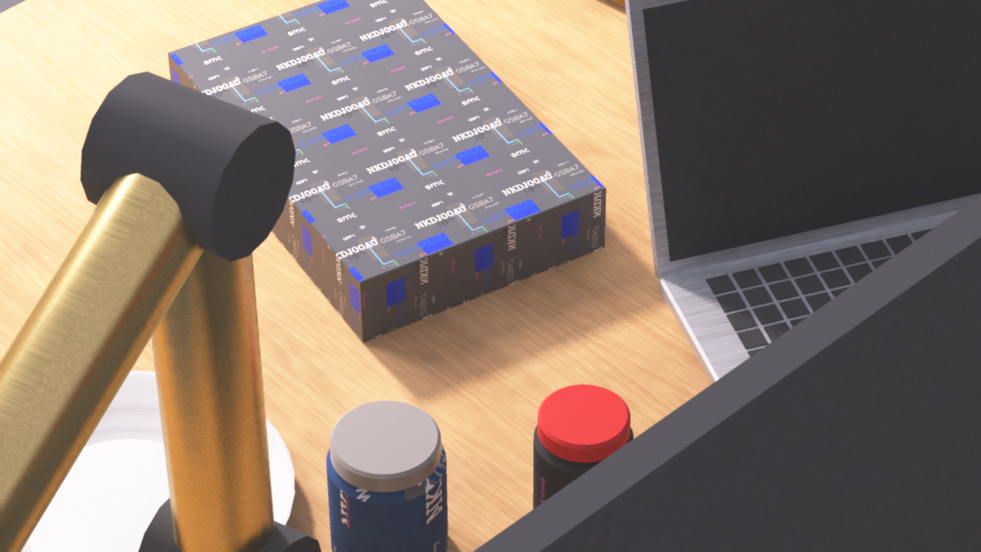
1. Give me the range from the camera to the box at <401, 159>.
~1.98 m
2. What is the Euclidean distance between the jar at <387, 480> and the box at <401, 159>?
~0.35 m
3. Give an estimate of the distance between point <391, 316> and point <632, 410>.
~0.18 m
4. Work out how far point <76, 472> is from point <265, 346>.
~0.17 m
5. How much distance separates the camera from point <632, 410>?
~1.87 m
6. Need to know the nearer one: point <623, 20> or the jar at <387, 480>.
the jar at <387, 480>
7. So how far away from us is point <894, 207> in this picture?
~1.98 m
